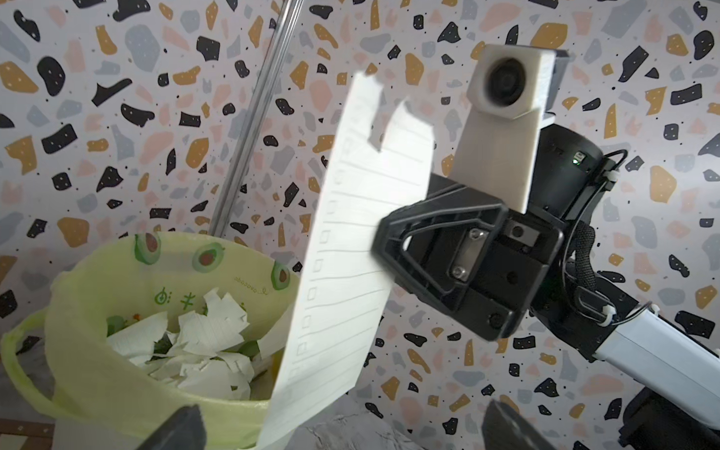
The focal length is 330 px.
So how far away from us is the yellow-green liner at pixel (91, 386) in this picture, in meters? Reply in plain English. The yellow-green liner at pixel (91, 386) is at a depth of 0.226 meters.
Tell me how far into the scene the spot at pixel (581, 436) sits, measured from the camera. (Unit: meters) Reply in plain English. In camera coordinates, the spot at pixel (581, 436) has a depth of 0.678 meters.
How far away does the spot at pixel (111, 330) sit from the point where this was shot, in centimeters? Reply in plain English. The distance from the camera to the spot at pixel (111, 330) is 35.4 centimeters.
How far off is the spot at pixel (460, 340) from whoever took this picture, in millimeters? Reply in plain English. In camera coordinates, the spot at pixel (460, 340) has a depth of 717 millimeters.
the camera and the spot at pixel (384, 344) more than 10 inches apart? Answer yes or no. yes
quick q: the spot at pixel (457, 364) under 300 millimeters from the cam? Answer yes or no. no
